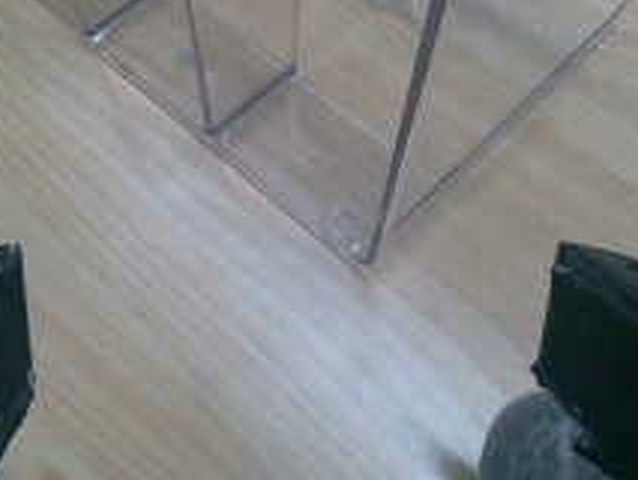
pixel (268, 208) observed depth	0.238 meters.
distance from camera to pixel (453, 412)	0.207 meters.
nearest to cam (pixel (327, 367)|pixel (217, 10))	Pixel (327, 367).
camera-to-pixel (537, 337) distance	0.220 meters.
